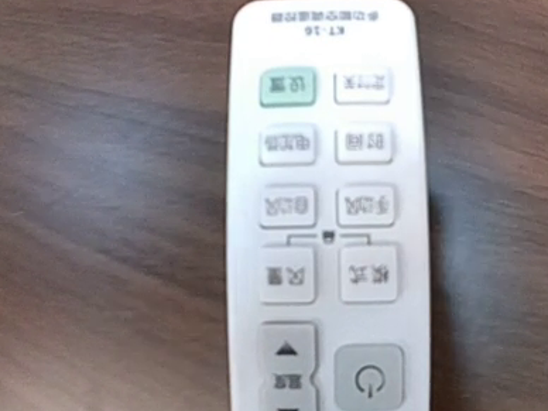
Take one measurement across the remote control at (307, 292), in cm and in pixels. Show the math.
True size ~ 3.5 cm
Endpoints: (228, 294), (430, 289)
Apparent size = sqrt((430 - 228)**2 + (294 - 289)**2) = 202 px
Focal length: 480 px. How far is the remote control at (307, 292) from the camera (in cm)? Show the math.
Distance = focal length * true size / apparent size = 480 * 3.5 / 202 = 8.3 cm
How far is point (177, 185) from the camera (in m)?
0.111
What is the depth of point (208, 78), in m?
0.111
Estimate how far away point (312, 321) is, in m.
0.080
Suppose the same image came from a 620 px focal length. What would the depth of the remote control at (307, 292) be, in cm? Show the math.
Distance = focal length * true size / apparent size = 620 * 3.5 / 202 = 10.7 cm
